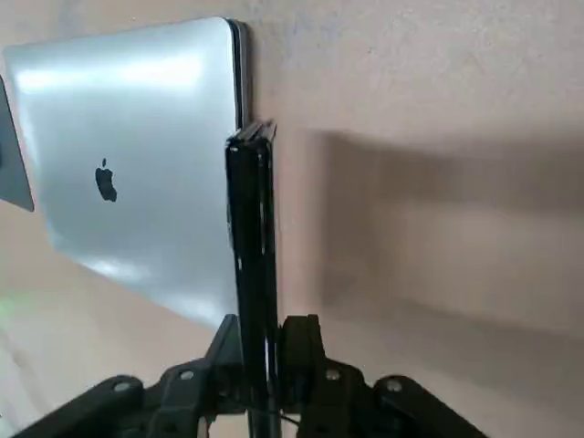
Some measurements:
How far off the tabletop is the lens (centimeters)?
16.3 centimeters
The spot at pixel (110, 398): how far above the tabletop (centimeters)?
13.1 centimeters
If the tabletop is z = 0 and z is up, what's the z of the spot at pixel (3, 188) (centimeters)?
0.0 centimeters
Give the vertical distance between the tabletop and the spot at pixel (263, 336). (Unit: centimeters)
9.4 centimeters
